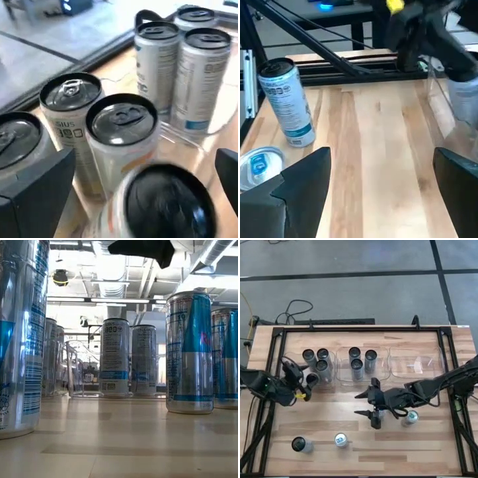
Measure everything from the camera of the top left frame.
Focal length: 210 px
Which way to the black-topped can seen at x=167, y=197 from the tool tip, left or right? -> right
